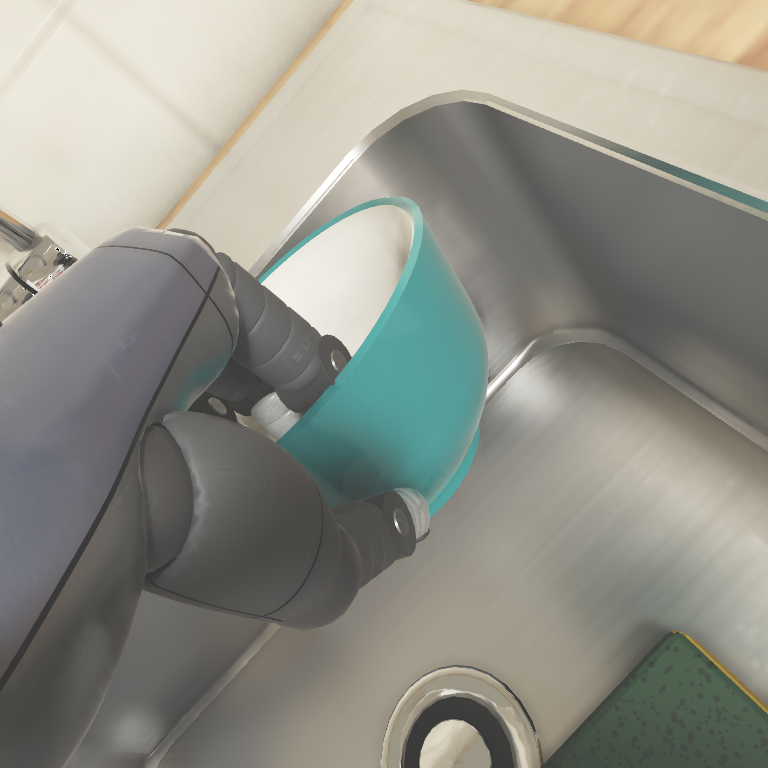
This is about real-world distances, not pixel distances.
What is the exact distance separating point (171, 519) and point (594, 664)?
0.914ft

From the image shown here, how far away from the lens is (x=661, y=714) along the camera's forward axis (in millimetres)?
264

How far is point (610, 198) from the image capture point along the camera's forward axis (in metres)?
0.242

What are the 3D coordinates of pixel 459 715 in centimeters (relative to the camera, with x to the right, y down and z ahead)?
(3.8, 16.8, 34.1)

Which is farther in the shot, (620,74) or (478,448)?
(478,448)

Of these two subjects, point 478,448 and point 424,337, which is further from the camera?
point 478,448

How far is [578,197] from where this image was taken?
26.5cm

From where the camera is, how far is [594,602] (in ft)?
1.070

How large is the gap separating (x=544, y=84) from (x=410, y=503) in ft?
0.535

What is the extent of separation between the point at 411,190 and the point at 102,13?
0.172 metres

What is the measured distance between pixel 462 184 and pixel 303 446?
197mm

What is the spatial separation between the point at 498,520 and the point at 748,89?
24.7cm

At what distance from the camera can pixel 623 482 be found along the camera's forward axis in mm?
343

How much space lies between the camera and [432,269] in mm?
187

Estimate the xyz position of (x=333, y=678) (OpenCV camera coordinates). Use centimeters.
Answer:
(-3.0, 17.3, 39.4)

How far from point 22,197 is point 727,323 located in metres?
0.339

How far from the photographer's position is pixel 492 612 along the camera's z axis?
13.95 inches

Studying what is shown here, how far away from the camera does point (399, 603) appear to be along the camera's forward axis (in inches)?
15.33

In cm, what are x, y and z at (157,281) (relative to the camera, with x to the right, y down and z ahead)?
(-3.9, -1.7, 11.5)

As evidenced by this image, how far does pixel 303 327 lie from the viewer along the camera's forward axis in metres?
0.160

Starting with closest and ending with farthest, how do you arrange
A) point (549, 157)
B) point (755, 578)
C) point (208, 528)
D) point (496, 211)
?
point (208, 528)
point (549, 157)
point (755, 578)
point (496, 211)

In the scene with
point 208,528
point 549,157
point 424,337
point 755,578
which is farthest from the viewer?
point 755,578

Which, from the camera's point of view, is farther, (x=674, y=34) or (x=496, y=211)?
(x=496, y=211)
